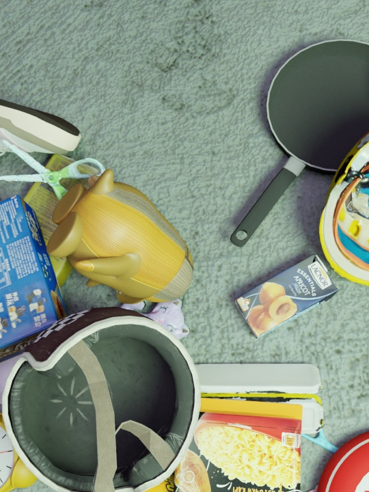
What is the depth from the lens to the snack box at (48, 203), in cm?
96.2
